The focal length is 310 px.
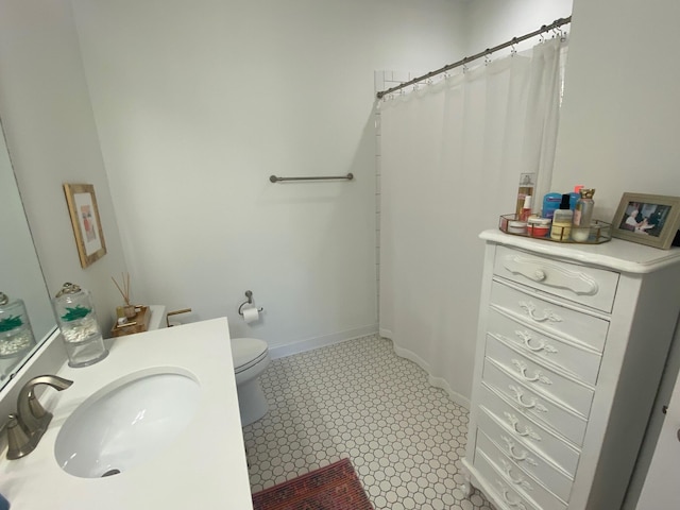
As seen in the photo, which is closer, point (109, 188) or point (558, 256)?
point (558, 256)

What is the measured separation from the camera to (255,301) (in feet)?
7.62

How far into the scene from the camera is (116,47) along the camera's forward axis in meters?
1.69

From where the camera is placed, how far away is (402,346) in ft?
8.03

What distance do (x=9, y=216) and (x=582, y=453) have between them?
71.3 inches

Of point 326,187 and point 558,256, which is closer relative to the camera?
point 558,256

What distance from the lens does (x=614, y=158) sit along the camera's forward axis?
102 cm

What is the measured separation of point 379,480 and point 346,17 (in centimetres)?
276

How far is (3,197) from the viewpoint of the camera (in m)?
0.91

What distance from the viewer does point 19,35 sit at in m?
1.05

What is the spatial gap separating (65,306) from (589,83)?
191cm

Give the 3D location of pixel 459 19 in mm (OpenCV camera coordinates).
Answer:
(927, -1825, 2406)

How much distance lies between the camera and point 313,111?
2.16 meters

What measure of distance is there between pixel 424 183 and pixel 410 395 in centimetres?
137

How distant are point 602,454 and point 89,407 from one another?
1474mm

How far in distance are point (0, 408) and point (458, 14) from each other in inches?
129

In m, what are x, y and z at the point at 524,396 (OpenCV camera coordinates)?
(0.61, 0.47, 1.03)

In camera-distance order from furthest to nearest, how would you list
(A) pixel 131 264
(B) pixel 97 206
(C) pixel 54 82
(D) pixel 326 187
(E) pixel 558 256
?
(D) pixel 326 187 > (A) pixel 131 264 > (B) pixel 97 206 > (C) pixel 54 82 > (E) pixel 558 256

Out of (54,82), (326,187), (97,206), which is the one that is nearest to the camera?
(54,82)

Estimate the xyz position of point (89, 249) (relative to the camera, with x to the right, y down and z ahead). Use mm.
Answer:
(-1110, -26, 1376)

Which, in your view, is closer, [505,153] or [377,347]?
[505,153]

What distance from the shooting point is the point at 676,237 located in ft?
2.81

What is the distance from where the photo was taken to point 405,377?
2197 millimetres
